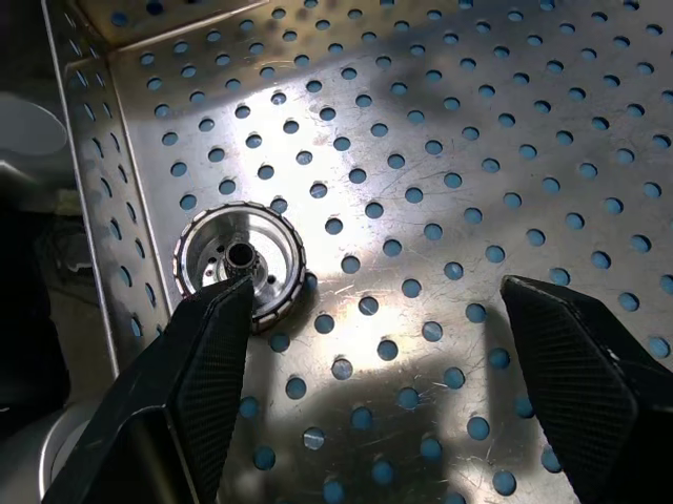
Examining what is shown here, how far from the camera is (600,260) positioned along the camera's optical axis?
0.406ft

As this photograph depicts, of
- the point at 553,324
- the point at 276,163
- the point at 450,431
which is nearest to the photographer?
the point at 553,324

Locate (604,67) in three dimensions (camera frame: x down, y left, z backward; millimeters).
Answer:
(-68, -102, -151)

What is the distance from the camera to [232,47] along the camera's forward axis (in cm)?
16.4

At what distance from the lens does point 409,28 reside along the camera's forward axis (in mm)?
163

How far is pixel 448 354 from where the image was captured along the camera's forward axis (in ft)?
0.374

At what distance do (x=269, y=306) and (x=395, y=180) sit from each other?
60mm

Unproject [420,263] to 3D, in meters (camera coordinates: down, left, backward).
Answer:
(0.004, -0.027, -0.125)

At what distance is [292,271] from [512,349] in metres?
0.065

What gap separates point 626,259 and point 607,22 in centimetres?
10.1

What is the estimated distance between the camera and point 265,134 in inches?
5.83

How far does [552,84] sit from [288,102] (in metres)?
0.097

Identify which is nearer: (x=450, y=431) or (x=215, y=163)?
(x=450, y=431)

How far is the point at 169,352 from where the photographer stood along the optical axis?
6.6 centimetres

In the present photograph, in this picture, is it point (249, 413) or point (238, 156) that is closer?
point (249, 413)

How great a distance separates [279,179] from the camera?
141 mm

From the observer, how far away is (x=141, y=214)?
0.439 ft

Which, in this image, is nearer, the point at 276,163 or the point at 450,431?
the point at 450,431

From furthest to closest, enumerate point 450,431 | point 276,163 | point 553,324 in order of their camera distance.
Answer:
point 276,163 > point 450,431 > point 553,324

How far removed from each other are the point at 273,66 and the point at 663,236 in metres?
0.145

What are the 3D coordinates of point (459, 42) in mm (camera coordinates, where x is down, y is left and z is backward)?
(-81, -50, -159)

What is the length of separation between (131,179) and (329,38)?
0.093m

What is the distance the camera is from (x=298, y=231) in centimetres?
13.3
